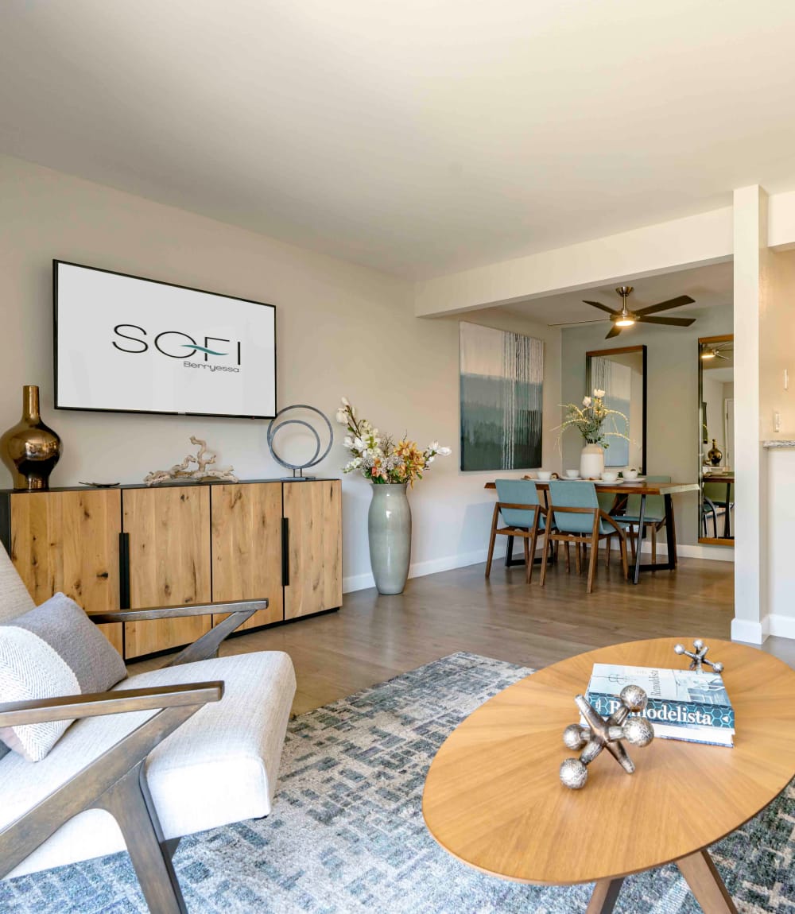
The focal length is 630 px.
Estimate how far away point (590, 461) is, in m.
5.699
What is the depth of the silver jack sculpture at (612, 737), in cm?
122.1
